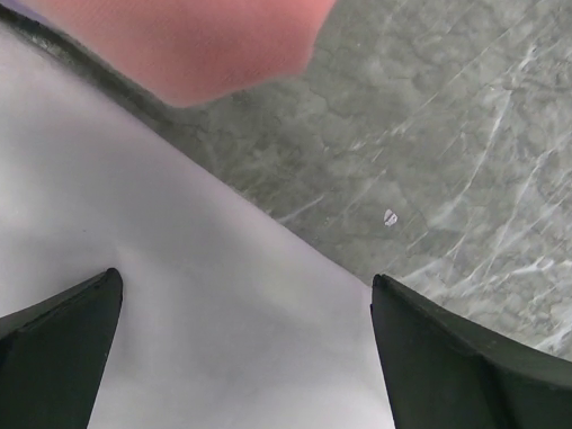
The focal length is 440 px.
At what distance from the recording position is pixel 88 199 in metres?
0.14

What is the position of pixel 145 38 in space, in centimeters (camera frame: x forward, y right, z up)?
(7.5, -2.4, 3.0)

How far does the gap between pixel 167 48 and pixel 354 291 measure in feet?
0.44

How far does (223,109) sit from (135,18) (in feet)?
0.25

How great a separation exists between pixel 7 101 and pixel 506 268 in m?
0.22

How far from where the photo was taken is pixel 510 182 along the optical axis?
206mm

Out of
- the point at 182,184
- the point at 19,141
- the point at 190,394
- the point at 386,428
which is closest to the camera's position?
the point at 19,141

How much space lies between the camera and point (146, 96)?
0.14m

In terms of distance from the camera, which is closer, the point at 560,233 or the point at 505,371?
the point at 505,371

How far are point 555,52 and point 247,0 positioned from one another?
0.580ft

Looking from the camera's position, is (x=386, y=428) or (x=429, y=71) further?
(x=386, y=428)

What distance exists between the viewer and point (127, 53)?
0.08 m

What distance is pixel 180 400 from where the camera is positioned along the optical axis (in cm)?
16.9

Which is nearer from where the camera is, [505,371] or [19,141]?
[505,371]

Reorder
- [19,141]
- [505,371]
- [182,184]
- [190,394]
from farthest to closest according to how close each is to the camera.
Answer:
[190,394], [182,184], [19,141], [505,371]

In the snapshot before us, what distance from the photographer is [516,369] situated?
2.86 inches

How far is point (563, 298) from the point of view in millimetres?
245

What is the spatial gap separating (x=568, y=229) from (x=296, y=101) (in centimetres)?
16.4

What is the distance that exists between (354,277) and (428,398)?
0.09 m

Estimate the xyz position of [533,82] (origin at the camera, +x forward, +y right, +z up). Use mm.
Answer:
(195, 106, 56)

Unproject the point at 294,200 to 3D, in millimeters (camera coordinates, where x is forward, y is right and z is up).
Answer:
(168, 3, 5)

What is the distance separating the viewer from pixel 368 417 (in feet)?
0.69

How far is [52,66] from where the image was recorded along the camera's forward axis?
0.12 m
